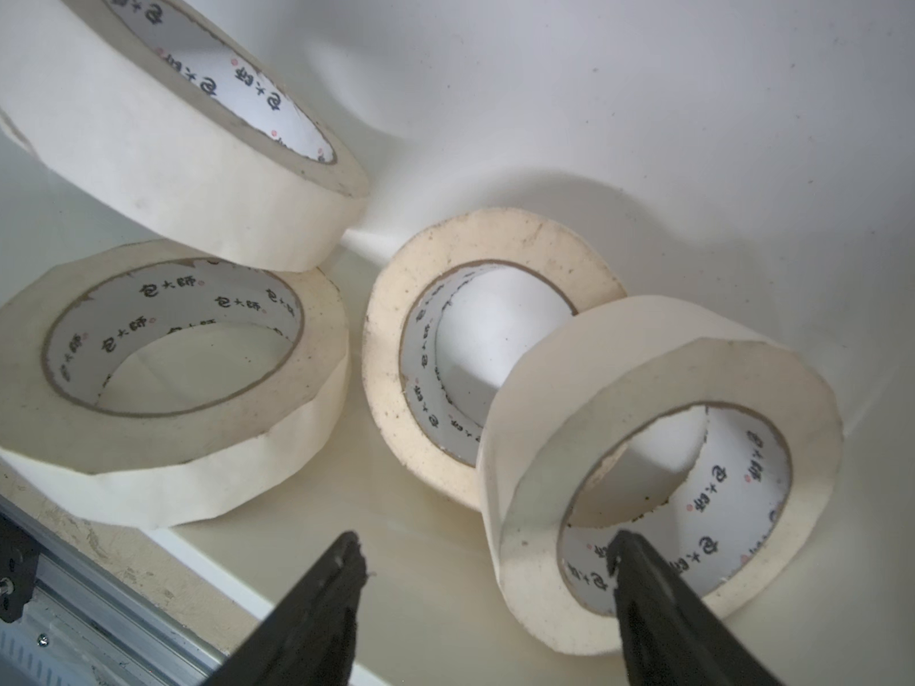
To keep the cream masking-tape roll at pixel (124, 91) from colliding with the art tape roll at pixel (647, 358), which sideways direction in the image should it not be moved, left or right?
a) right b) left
a)
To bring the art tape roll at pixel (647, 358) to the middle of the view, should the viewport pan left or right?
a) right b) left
a)
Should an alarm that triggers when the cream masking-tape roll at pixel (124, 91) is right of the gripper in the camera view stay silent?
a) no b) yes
b)
